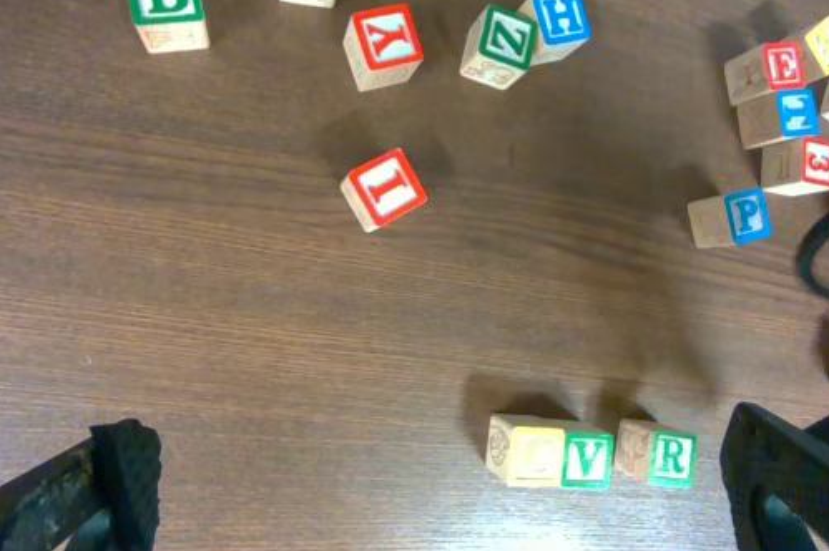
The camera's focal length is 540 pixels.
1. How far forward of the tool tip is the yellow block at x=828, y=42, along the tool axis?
Approx. 31.0 cm.
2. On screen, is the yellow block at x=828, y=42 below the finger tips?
No.
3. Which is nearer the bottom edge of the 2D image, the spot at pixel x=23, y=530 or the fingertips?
The spot at pixel x=23, y=530.
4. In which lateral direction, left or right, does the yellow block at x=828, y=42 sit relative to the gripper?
Right.
